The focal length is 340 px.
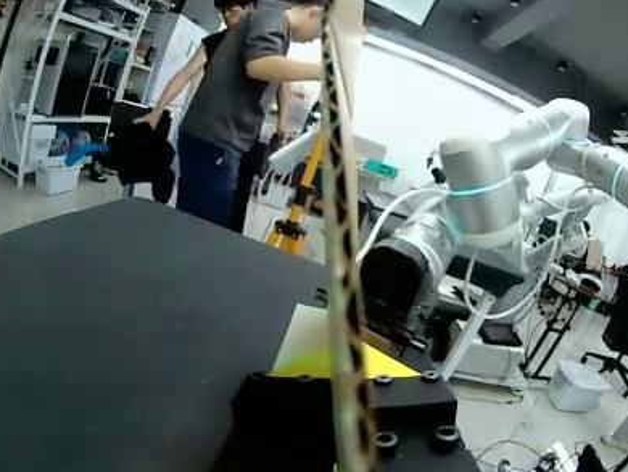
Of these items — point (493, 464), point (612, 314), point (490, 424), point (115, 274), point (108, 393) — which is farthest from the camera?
point (612, 314)

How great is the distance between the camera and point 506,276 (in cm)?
127.6

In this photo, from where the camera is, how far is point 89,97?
105.37 inches

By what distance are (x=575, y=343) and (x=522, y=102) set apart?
3.576 metres

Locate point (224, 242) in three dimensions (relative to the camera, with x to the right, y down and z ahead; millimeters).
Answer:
(-179, 14, 668)

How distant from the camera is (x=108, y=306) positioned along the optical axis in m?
0.353

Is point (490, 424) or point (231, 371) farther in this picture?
point (490, 424)

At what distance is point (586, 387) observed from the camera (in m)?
1.464

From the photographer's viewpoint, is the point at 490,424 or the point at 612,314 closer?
the point at 490,424

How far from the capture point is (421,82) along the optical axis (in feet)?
14.315

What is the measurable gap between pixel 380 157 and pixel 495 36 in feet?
7.600

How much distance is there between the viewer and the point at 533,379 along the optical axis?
184.8 cm

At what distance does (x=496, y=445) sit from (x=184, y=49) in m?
4.817

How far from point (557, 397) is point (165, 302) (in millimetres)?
2291

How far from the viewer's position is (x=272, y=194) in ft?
13.616

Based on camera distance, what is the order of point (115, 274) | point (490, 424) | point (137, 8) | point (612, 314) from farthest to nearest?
1. point (137, 8)
2. point (612, 314)
3. point (490, 424)
4. point (115, 274)

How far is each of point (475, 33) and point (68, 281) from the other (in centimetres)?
505.2

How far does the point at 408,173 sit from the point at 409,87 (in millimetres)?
1253

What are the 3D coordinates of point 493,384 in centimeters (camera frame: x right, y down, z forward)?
(106.1, 91.9, 171.5)

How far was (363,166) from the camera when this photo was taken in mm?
4509

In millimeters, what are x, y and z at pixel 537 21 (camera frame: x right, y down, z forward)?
(2237, -2196, 2408)

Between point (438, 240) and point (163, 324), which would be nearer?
point (163, 324)

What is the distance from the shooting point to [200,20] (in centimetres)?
400.5
